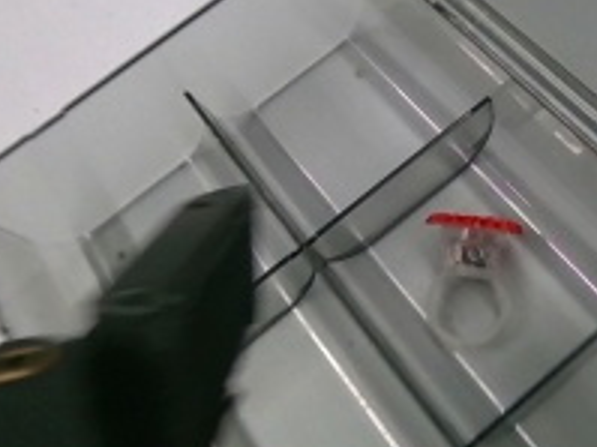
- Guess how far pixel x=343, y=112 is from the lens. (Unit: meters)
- Roughly 0.196 m.
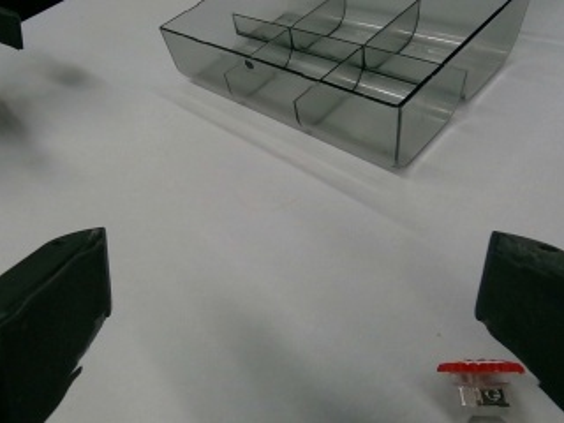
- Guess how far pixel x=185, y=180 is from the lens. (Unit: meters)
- Roughly 0.221 m.
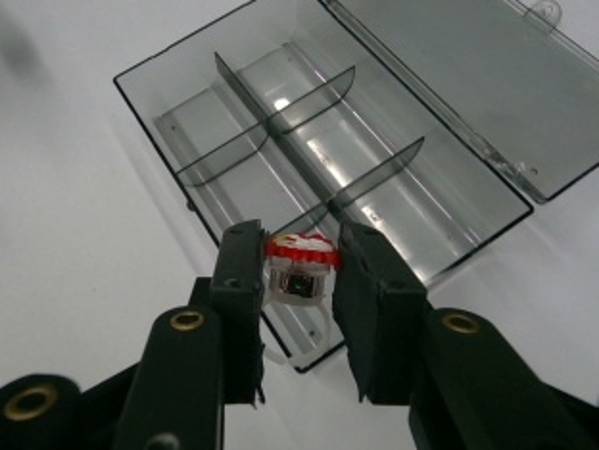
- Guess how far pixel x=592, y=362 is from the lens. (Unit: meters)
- Roughly 0.207 m.
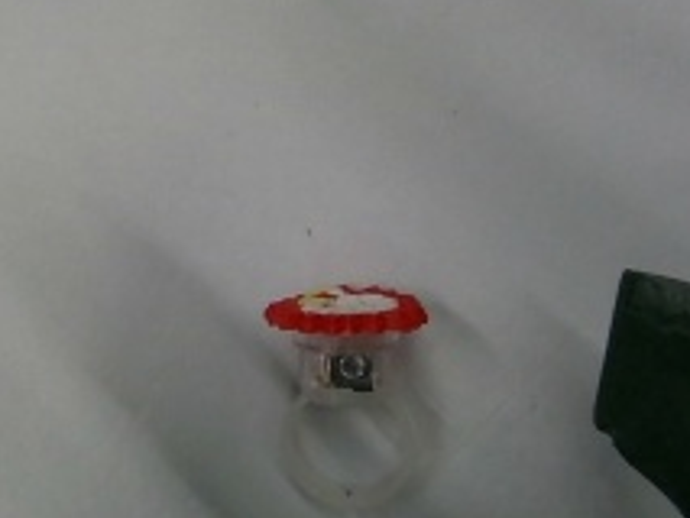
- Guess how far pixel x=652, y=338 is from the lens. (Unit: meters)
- Roughly 0.086 m.
